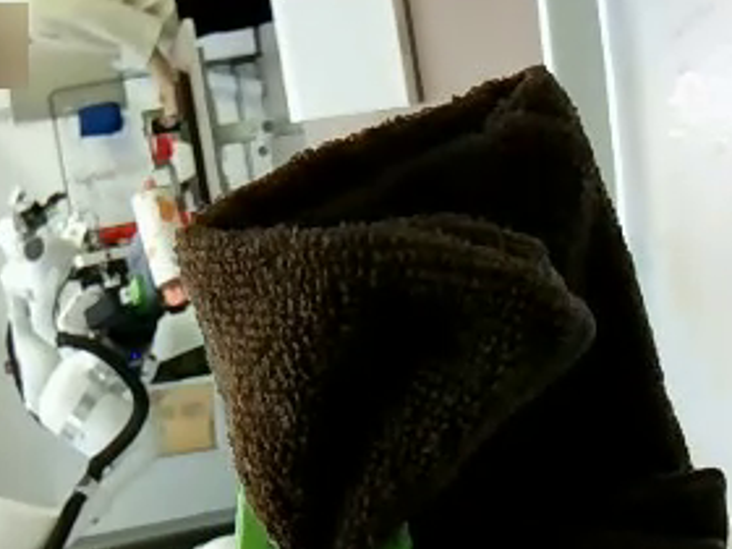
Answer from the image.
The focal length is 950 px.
Input: Guess how far pixel (105, 87) is from the lens. (in metres)
Output: 6.096
Input: How far off is pixel (207, 443) from whoever took this picture in metres?
Output: 3.585
Input: Quick one: pixel (484, 291) or pixel (98, 79), which is farther out from the camera?
Output: pixel (98, 79)
Input: What's the depth of pixel (654, 270) in this frame in metres?
Output: 0.449
